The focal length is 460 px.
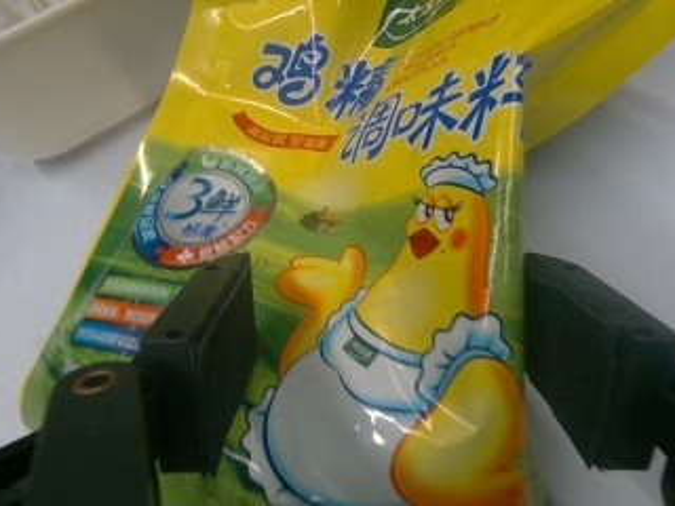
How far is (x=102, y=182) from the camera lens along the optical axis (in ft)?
0.59

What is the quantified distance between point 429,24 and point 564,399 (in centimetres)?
8.7

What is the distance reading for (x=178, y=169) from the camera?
0.11 meters

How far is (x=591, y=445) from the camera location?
0.241ft

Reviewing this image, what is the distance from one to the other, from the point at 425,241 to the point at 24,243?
157mm

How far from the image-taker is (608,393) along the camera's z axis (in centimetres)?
6.9

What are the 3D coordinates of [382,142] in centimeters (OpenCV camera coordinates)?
(1.0, -2.5, 10.3)

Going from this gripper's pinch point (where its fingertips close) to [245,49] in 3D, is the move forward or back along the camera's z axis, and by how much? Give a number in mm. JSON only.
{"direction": "forward", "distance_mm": 20}

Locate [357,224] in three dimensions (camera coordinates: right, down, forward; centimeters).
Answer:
(0.5, -0.6, 10.3)

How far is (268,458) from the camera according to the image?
0.09 metres

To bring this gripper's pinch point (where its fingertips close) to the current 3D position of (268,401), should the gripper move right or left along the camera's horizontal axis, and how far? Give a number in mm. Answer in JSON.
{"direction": "left", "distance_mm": 24}

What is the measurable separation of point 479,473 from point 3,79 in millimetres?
178

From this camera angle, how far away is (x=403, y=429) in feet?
0.26

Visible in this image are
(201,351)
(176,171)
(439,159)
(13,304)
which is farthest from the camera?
(13,304)

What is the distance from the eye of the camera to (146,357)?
6.5 cm

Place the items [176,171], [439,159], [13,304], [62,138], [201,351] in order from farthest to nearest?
[62,138]
[13,304]
[176,171]
[439,159]
[201,351]

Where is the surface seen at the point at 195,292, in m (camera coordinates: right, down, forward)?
(-0.024, 0.007, 0.078)

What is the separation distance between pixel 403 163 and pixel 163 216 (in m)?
0.06

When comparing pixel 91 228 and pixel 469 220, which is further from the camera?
pixel 91 228

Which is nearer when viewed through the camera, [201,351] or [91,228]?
[201,351]

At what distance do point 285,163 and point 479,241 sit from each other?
60 millimetres

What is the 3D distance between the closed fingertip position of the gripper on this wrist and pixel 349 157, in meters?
0.03

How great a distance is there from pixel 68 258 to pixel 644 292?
183 mm

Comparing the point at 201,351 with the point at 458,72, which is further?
the point at 458,72

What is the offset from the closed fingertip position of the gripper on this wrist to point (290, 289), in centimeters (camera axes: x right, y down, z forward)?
(-2.0, 0.1, -2.5)

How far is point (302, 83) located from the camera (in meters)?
0.13

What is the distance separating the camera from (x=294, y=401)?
88 mm
